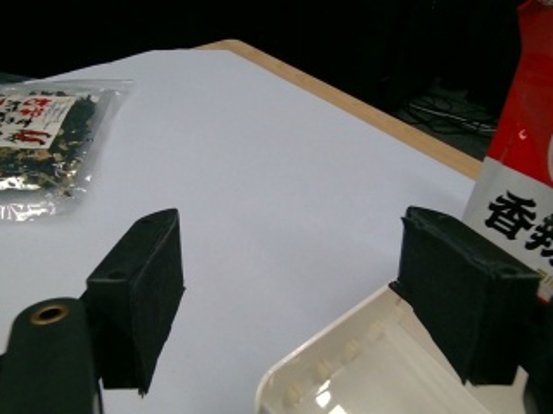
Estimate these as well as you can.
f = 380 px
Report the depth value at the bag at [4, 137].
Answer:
374 mm.
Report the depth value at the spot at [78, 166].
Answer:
368 mm.
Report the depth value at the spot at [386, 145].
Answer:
462 mm.
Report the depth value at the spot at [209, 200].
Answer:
366 mm.
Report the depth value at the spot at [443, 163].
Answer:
471 mm.
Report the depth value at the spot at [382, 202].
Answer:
386 mm.
